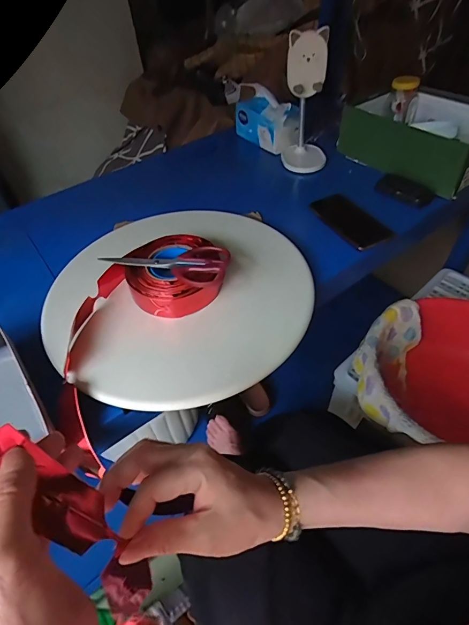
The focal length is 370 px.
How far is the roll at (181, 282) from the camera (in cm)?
56.3
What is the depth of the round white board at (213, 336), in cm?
57.8
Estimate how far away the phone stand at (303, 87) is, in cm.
77.9
